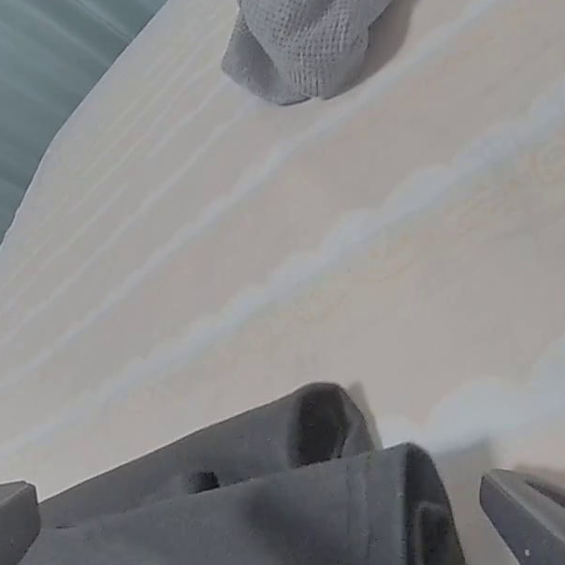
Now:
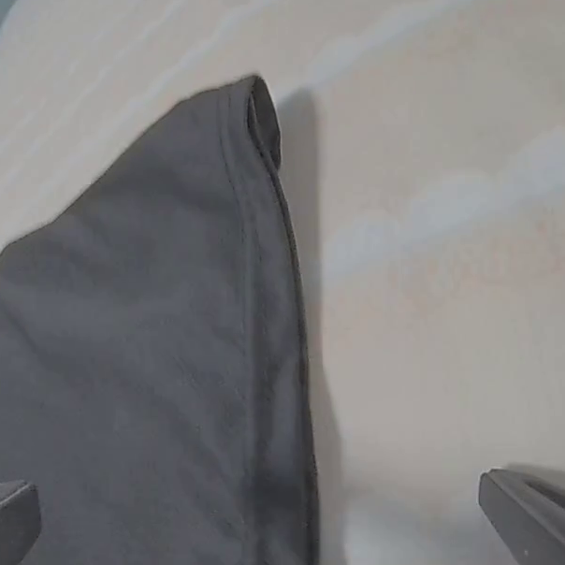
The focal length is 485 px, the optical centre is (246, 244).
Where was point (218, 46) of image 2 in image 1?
[331, 269]
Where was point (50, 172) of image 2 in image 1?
[90, 384]
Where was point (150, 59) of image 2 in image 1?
[221, 258]
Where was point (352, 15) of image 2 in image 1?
out of view
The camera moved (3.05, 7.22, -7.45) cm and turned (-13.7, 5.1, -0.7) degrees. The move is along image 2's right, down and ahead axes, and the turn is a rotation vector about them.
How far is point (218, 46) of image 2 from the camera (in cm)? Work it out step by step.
Same point in image 1: (331, 269)
Lens distortion: too large to triangulate
Depth by eye ≈ 24.4 cm
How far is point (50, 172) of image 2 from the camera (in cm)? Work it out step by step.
Same point in image 1: (90, 384)
Lens distortion: too large to triangulate
Depth by eye ≈ 36.2 cm
